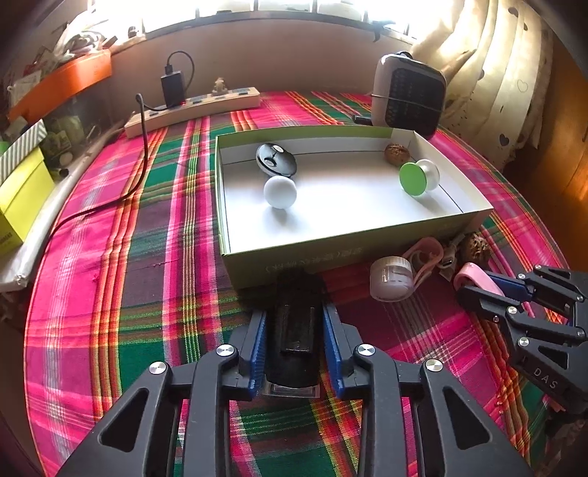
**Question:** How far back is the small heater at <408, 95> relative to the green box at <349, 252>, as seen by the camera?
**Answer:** 3.9 inches

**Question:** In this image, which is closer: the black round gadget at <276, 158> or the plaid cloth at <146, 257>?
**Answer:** The plaid cloth

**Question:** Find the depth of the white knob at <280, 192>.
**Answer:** 6.3 inches

